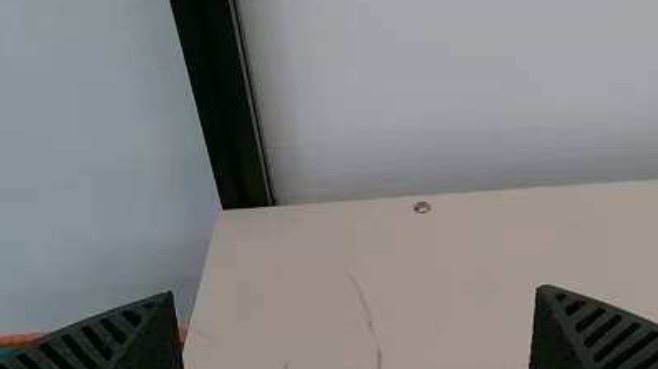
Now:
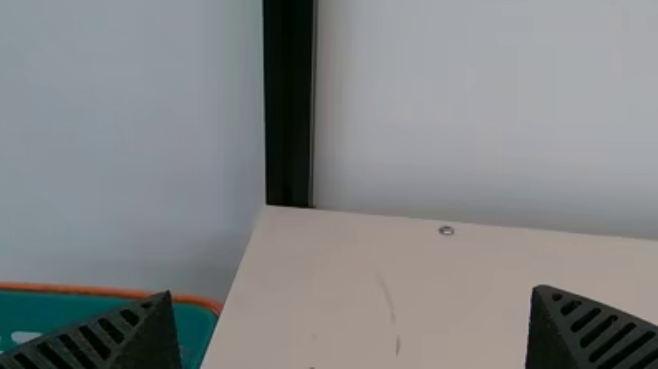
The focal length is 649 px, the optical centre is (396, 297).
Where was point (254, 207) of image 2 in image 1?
[210, 214]
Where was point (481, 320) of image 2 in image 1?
[470, 310]
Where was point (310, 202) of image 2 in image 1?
[270, 199]
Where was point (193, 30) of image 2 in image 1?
[102, 31]
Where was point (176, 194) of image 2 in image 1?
[126, 210]
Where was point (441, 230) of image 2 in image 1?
[416, 208]
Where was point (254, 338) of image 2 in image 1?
out of view
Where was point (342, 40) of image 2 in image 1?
[270, 13]
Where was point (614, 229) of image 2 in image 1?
[607, 171]
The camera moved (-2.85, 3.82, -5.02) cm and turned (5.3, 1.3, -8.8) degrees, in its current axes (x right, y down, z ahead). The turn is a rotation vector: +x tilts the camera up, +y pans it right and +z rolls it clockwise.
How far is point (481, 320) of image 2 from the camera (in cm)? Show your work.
Match in image 1: (470, 310)
Lens distortion: small
With the camera's turn undone = (470, 310) rotated by (-5.3, -1.3, 8.8) degrees = (448, 380)
Shift in y = 380 - 320 = 60 px
Pixels from centre = 380 - 297 = 83 px
Depth = (focal length * move down - pixels from centre * move ahead) / shift = (649 * 3.82 - 83 * (-5.02)) / 60 = (2479.18 - (-416.66)) / 60 = 2895.84 / 60 = 48.3 cm
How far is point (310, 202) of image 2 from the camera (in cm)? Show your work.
Match in image 1: (270, 199)
Lens distortion: small
With the camera's turn undone = (270, 199) rotated by (-5.3, -1.3, 8.8) degrees = (268, 240)
Shift in x = 268 - 310 = -42 px
Pixels from centre = 268 - 396 = -128 px
Depth = (focal length * move right - pixels from centre * move ahead) / shift = (649 * (-2.85) - (-128) * (-5.02)) / (-42) = (-1849.65 - 642.56) / (-42) = -2492.21 / (-42) = 59.3 cm
